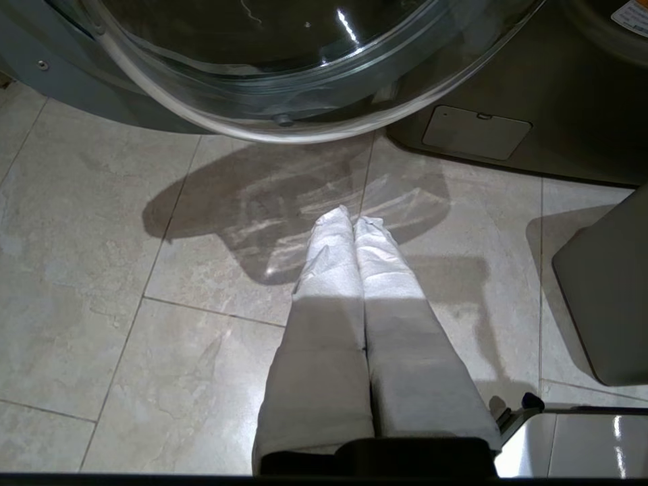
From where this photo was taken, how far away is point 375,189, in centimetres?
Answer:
I'd estimate 82.8 centimetres.
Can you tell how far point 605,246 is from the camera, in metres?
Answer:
0.632 metres or so.
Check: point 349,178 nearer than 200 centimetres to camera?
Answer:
Yes.
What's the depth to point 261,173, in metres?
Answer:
Maybe 0.831 metres.
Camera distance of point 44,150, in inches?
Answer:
The depth is 32.7 inches.
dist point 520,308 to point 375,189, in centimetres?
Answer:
32.9 centimetres or so.
